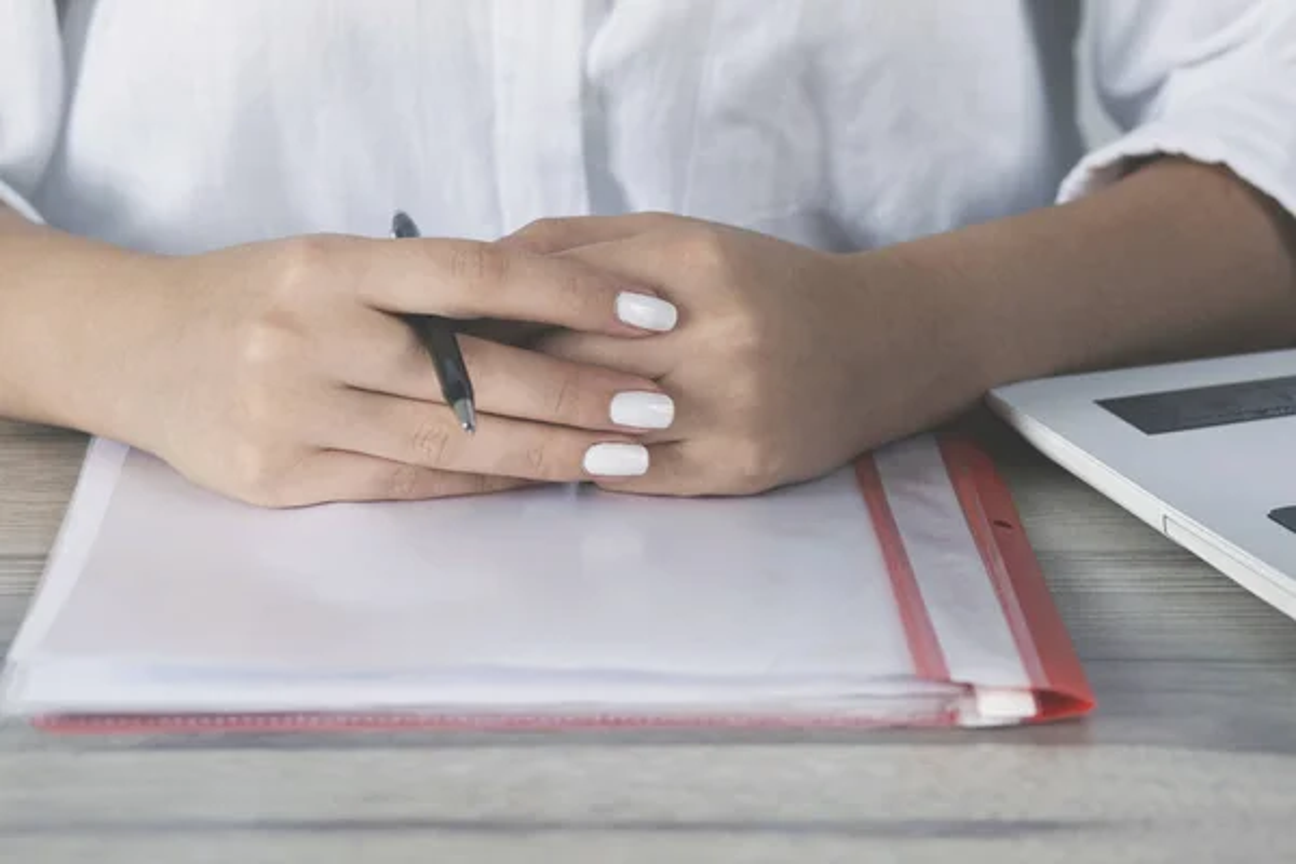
Check whether the distance from the camera to the black pen is below 2000 millimetres. Return a boolean.
Answer: True
How far back from the lens is pixel (929, 147)?
Answer: About 1058 millimetres
Distance of pixel (1197, 618) relative to pixel (558, 577)?
Answer: About 190 millimetres
Distance of pixel (558, 577) from the lens?
Answer: About 752 millimetres
